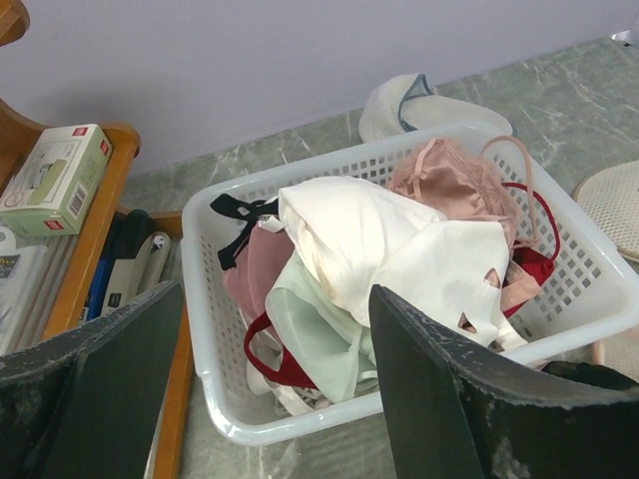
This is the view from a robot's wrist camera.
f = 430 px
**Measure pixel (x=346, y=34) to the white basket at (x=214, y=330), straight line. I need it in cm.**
45.1

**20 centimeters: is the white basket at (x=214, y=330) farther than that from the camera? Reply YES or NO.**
YES

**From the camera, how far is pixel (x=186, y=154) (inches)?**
25.1

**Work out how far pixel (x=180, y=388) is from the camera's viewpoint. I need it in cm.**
40.1

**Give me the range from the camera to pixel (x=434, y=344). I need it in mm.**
92

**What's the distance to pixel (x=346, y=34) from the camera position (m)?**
0.596

